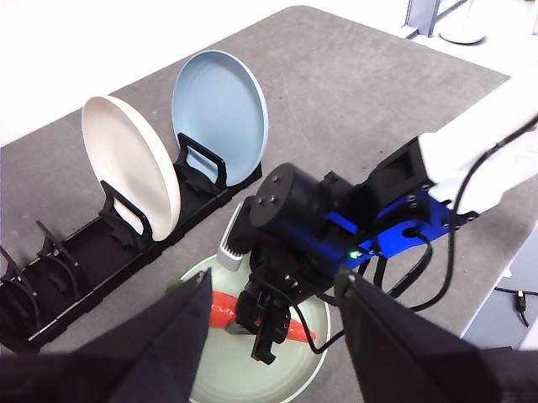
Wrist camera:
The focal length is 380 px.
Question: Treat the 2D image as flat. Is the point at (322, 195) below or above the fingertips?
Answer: above

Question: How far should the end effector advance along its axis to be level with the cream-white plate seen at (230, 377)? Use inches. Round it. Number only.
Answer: 9

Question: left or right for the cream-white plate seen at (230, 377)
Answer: left

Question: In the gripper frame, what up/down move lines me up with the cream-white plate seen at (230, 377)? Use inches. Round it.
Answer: down 10

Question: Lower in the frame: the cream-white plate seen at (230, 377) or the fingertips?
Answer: the cream-white plate seen at (230, 377)

